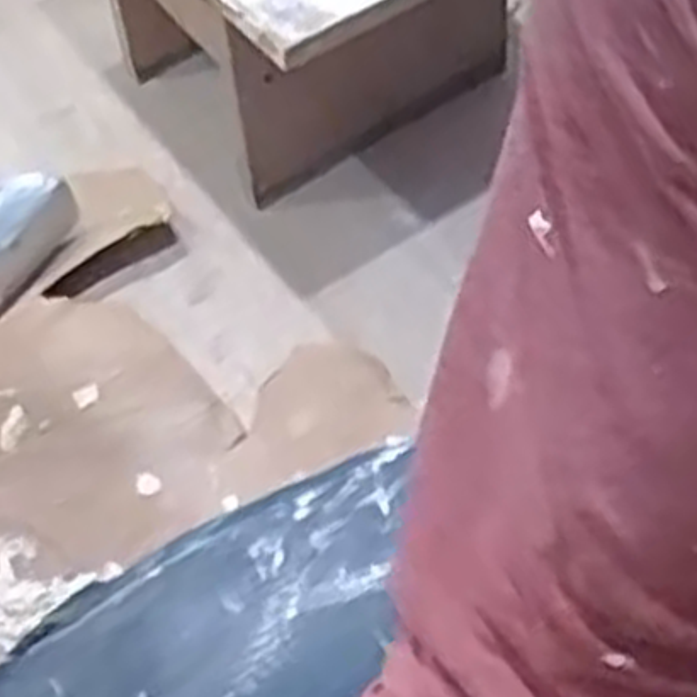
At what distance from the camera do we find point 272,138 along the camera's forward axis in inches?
39.76

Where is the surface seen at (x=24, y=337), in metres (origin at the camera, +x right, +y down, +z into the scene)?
(-0.234, -0.008, 0.950)

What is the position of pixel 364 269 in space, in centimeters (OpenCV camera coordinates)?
(1.2, -6.1, 100.3)

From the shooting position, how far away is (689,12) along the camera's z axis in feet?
0.840

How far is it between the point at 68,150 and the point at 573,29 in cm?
89.0

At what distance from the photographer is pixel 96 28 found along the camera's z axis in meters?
1.197

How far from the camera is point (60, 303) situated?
943 mm

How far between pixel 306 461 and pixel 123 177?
0.335 meters

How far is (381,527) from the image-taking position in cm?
55.0

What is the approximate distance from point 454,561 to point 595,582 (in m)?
0.056

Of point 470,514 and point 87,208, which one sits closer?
point 470,514

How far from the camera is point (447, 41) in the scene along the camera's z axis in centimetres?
104.9

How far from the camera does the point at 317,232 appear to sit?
1040 mm

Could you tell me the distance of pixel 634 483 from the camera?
12.70 inches

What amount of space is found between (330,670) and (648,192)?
296mm

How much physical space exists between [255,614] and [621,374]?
0.268 meters

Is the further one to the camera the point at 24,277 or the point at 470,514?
the point at 24,277

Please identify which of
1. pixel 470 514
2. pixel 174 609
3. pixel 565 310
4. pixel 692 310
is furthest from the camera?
pixel 174 609

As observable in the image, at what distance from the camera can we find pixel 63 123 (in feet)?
3.725

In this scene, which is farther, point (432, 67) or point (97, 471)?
point (432, 67)

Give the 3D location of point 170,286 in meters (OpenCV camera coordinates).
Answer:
(-0.137, -0.048, 1.014)

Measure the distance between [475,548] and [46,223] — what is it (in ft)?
2.211

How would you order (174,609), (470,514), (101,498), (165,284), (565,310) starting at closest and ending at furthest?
(565,310) → (470,514) → (174,609) → (101,498) → (165,284)
